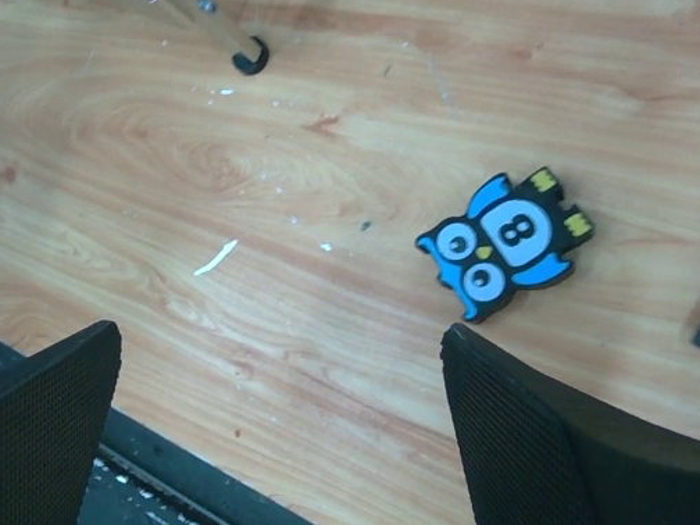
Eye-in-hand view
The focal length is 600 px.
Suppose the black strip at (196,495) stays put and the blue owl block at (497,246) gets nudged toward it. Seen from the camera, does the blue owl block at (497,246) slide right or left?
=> left
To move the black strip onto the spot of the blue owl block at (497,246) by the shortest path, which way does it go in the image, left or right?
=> right
